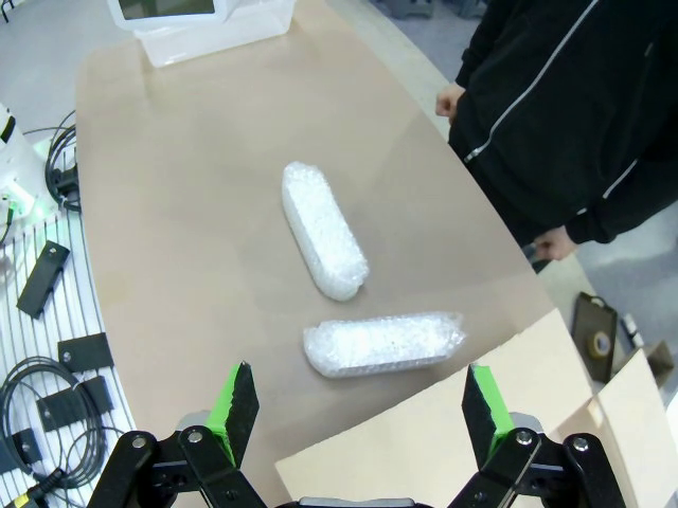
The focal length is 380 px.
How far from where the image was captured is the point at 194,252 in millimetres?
492

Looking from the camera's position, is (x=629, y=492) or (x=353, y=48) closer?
(x=629, y=492)

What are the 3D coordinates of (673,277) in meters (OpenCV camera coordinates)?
(2.005, 0.090, 1.682)

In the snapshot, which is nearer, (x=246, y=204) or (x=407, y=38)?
(x=246, y=204)

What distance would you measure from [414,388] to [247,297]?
9.42 inches

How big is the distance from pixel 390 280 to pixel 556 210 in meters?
0.336

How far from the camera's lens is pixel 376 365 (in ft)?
1.282

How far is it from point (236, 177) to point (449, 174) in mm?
333

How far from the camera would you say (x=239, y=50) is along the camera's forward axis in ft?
2.181

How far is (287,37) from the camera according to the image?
2.274ft

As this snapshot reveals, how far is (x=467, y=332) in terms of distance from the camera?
492 millimetres

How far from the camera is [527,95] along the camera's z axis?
50.4cm

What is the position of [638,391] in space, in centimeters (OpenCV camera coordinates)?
(39.3, 16.9, 37.6)

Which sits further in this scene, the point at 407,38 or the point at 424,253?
the point at 407,38

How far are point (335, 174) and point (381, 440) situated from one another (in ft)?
1.271

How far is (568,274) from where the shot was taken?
158.1cm

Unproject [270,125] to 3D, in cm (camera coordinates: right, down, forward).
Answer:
(-11.1, -22.3, 59.2)

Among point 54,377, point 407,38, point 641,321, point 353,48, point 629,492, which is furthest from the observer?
point 407,38

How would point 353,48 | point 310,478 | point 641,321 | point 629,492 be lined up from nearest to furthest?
point 310,478
point 629,492
point 353,48
point 641,321

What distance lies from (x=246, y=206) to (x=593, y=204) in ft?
1.870

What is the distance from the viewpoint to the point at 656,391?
38.1 centimetres

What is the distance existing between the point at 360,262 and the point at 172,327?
249mm

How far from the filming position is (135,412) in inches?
15.79
